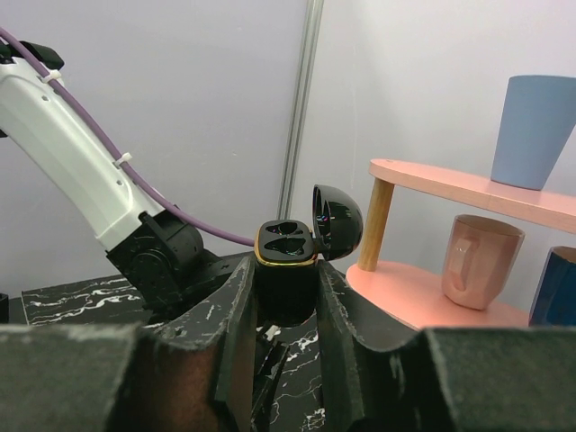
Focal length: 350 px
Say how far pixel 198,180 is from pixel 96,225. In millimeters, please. 595mm
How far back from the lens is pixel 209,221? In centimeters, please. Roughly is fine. 96cm
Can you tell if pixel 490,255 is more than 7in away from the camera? yes
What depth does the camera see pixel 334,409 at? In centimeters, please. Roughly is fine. 8cm
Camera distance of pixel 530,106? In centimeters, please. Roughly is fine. 41cm
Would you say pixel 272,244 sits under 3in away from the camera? no
